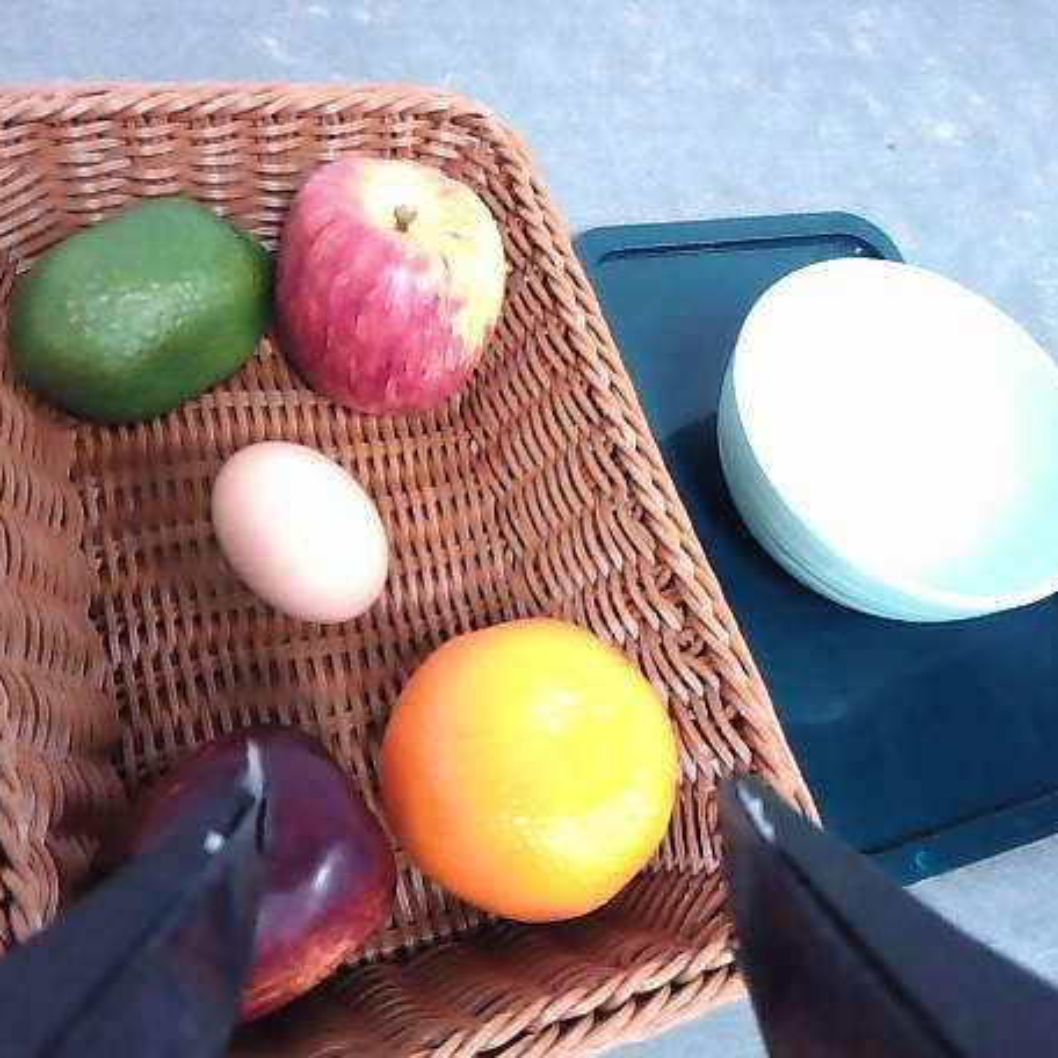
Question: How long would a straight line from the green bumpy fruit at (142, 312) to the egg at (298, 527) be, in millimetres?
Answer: 75 millimetres

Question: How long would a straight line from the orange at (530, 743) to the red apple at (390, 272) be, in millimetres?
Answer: 140 millimetres

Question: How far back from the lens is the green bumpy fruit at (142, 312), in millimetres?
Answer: 295 millimetres

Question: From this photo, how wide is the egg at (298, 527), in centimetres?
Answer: 5.8 centimetres

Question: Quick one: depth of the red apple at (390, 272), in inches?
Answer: 11.9 inches

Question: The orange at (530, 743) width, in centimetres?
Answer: 7.5 centimetres

